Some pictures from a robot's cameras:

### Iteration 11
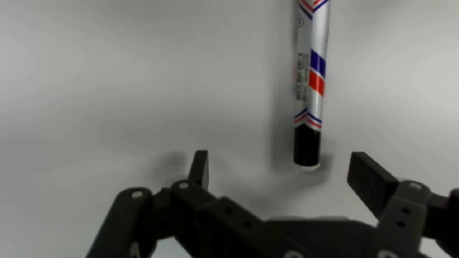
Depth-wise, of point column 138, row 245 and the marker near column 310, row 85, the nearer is point column 138, row 245.
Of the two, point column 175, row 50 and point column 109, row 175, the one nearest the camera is point column 175, row 50.
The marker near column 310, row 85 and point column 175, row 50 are 7.7 centimeters apart.

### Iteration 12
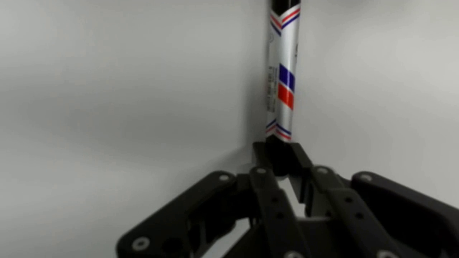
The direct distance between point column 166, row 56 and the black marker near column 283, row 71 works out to 6.8 centimeters.

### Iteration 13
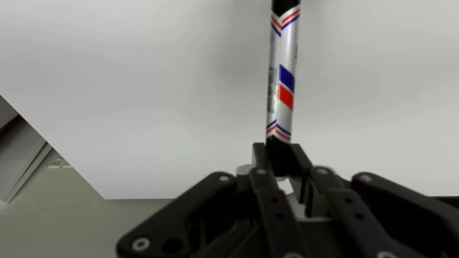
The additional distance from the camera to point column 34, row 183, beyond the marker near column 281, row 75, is 116.8 centimeters.
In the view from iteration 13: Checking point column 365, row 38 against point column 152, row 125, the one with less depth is point column 365, row 38.
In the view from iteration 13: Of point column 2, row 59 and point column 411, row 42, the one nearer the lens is point column 411, row 42.
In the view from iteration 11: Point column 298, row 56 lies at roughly 14.1 centimeters from the camera.
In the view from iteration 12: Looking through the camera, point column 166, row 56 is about 15.3 centimeters away.
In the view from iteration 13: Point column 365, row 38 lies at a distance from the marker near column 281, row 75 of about 23.0 centimeters.
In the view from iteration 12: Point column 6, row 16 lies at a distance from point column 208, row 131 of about 12.9 centimeters.
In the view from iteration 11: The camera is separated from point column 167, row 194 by 11.6 centimeters.
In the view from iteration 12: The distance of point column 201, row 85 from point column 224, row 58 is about 2.1 centimeters.
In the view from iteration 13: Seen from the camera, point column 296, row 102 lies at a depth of 39.2 centimeters.
